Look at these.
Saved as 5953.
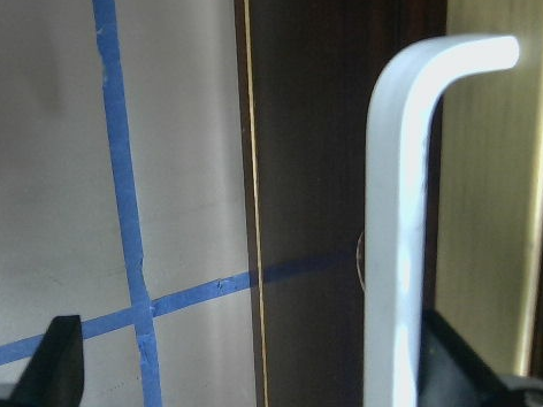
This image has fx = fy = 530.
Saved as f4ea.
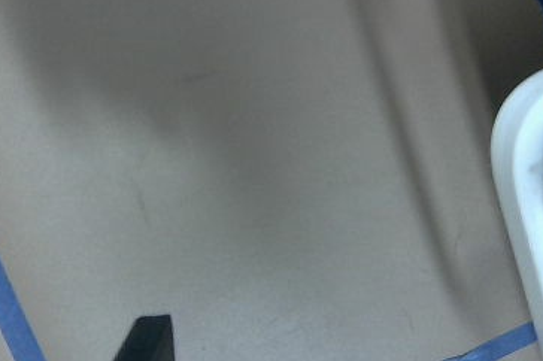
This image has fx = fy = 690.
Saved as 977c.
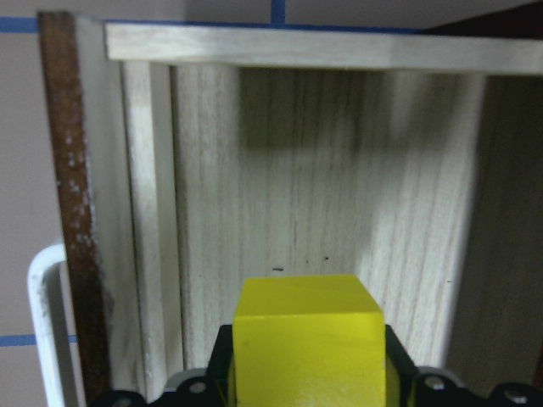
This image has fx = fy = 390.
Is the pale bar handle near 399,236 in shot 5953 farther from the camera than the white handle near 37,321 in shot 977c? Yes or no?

No.

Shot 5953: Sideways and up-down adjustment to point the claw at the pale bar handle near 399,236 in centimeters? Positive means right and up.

+3.3, +3.8

